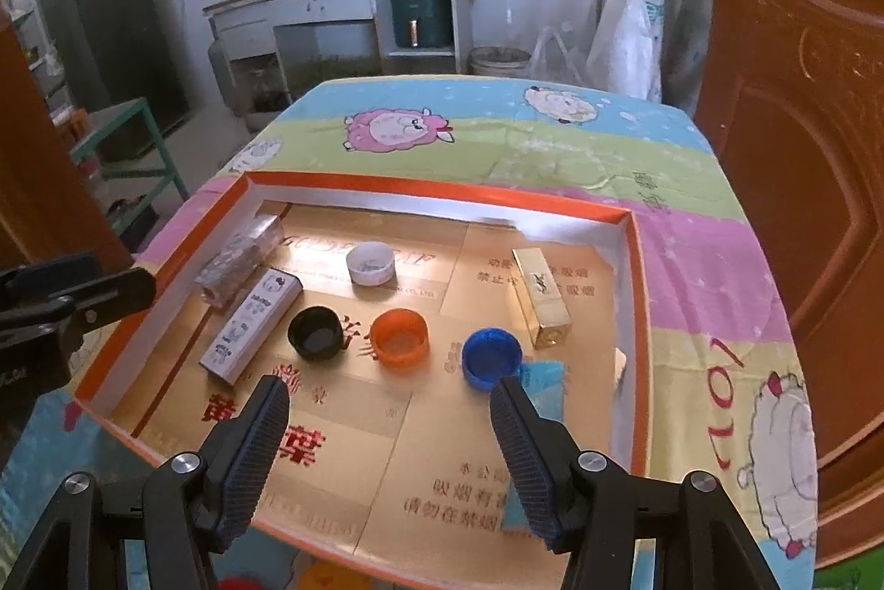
I'm wondering whether the orange cap located at column 399, row 338 is less wide than 1.4 centimeters. Yes or no?
no
Could you figure out which of the white cap located at column 371, row 263 and the teal paper located at column 543, row 380 is farther away?
the white cap
So which is further, the orange-rimmed cardboard tray located at column 636, row 289 or the white Hello Kitty box located at column 252, row 325?
the white Hello Kitty box
Quick one: depth of the gold box located at column 543, row 295? I need it in cm. A rough figure will do.
around 20 centimeters
